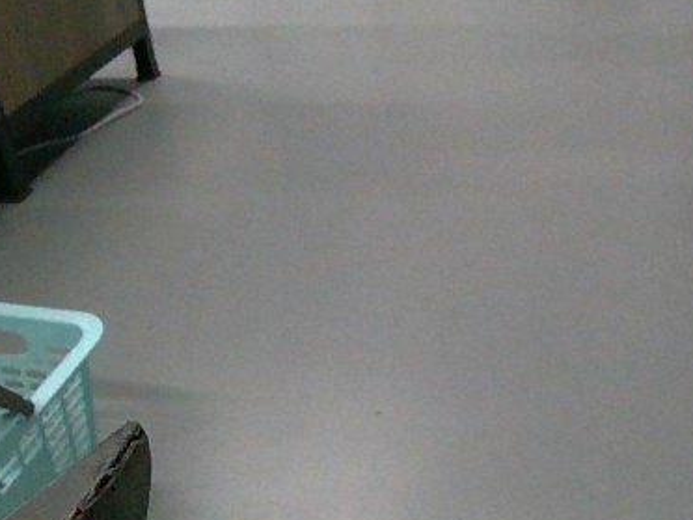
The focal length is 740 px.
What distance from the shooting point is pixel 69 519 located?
0.079 meters

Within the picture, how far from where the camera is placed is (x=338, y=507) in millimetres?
772

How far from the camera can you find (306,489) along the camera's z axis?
0.793 meters

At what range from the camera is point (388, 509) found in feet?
2.512
